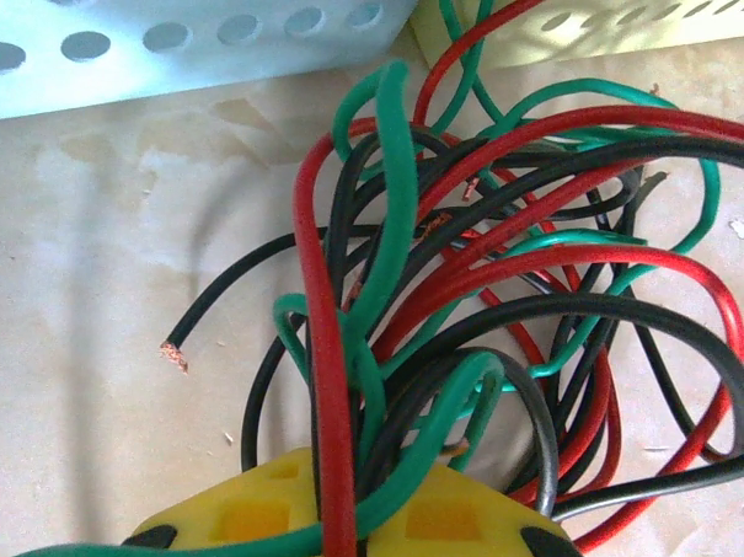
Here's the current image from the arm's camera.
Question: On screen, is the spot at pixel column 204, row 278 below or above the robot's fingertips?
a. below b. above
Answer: b

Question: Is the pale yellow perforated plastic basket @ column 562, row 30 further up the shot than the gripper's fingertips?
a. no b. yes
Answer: b

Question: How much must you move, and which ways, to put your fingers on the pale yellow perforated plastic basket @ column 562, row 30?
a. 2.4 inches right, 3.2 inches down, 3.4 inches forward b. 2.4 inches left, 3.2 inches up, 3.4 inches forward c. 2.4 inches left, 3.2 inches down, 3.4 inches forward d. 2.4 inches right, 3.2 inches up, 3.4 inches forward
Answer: d

